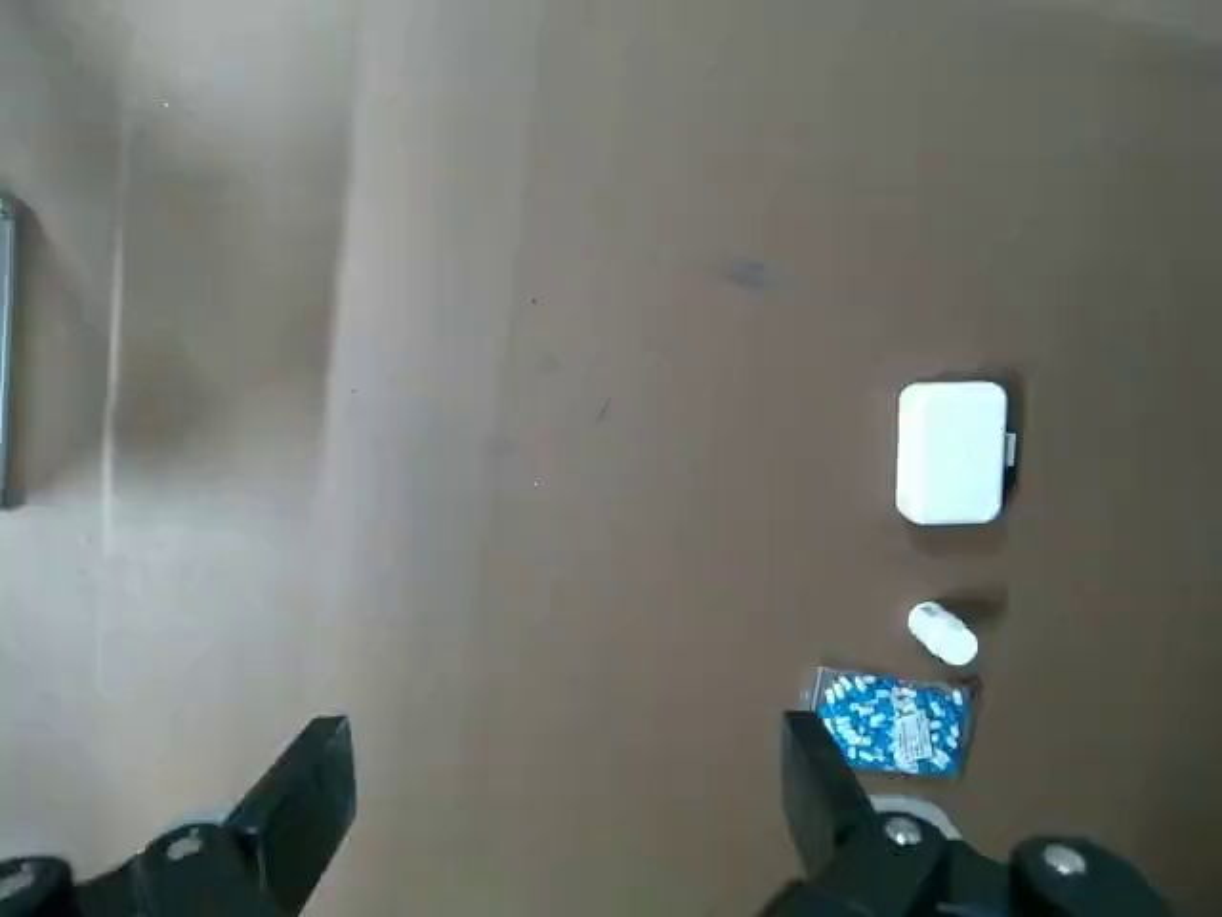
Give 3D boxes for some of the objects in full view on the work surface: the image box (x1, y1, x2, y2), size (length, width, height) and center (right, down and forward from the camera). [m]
1. white plastic box: [895, 380, 1014, 525]; [0.105, 0.078, 0.037]; [0.260, -0.005, 0.569] m
2. small white bottle: [907, 602, 980, 667]; [0.033, 0.031, 0.056]; [0.260, 0.136, 0.581] m

